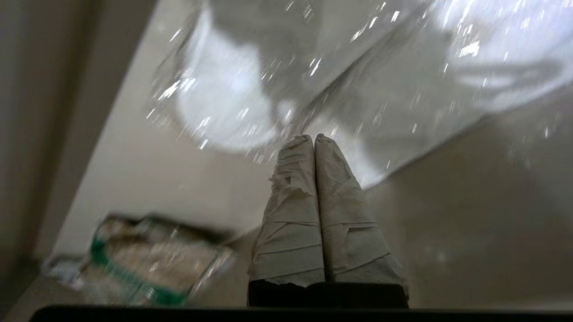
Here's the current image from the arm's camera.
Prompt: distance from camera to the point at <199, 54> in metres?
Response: approximately 0.239 m

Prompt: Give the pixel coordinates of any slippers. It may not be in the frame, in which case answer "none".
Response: none

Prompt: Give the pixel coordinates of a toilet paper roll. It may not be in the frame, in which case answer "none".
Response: none

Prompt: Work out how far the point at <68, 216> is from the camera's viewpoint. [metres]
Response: approximately 0.465 m

